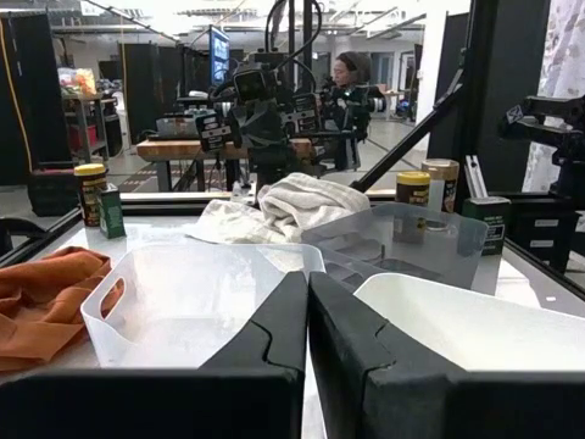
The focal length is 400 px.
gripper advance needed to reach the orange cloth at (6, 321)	19 cm
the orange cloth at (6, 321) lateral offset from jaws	24 cm to the left
